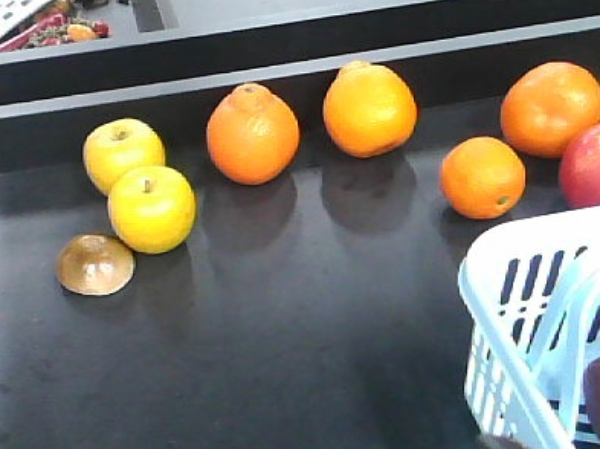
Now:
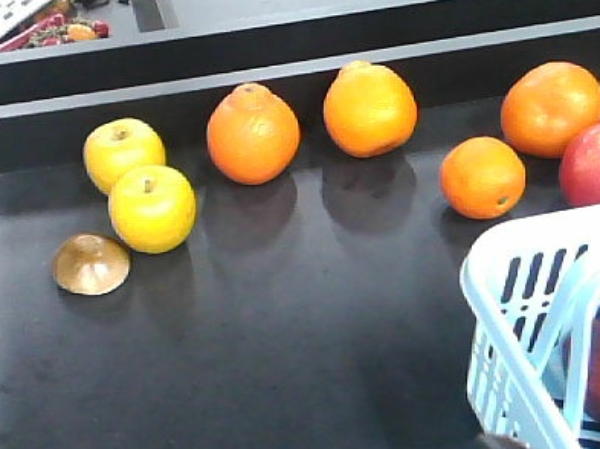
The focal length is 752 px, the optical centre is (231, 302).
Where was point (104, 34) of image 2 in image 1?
[104, 34]
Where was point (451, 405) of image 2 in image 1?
[449, 406]
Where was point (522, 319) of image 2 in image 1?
[521, 321]
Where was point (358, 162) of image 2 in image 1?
[357, 162]
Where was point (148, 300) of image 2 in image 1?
[149, 300]
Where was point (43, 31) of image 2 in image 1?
[43, 31]
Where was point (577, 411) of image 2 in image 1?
[573, 412]
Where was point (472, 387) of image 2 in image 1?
[470, 388]
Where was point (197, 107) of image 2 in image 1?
[197, 107]
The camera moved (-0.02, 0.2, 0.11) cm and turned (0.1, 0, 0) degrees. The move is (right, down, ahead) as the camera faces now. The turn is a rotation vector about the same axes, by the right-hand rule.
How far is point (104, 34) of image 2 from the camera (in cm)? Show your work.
In image 1: (104, 34)
Lens distortion: small
With the camera's turn undone = (104, 34) rotated by (-0.1, 0, 0) degrees = (104, 35)
Shift in y = 35 - 34 = 1 px, too small to triangulate
Estimated depth ≈ 97.9 cm
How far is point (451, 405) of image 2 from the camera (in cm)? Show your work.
In image 1: (449, 406)
Lens distortion: small
With the camera's turn undone = (449, 406) rotated by (-0.1, 0, 0) degrees = (449, 407)
Shift in x = 449 - 451 = -2 px, too small to triangulate
Estimated depth ≈ 58.9 cm
